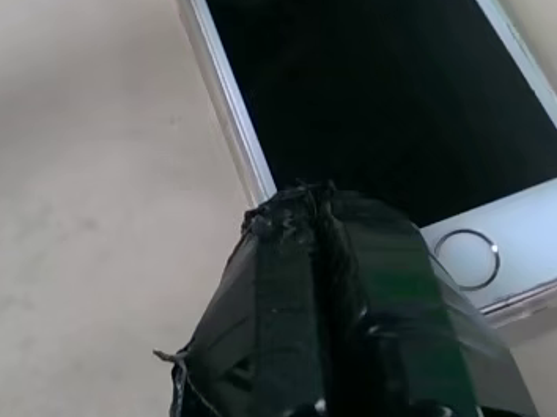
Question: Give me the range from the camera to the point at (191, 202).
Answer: 11.2 cm, roughly.

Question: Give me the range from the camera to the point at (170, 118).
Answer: 11.7 cm, roughly.

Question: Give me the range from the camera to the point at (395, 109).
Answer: 11.0 cm, roughly.

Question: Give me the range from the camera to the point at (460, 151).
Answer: 10.7 cm, roughly.

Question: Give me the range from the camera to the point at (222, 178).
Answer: 11.3 cm, roughly.

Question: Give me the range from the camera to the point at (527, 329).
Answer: 10.0 cm, roughly.

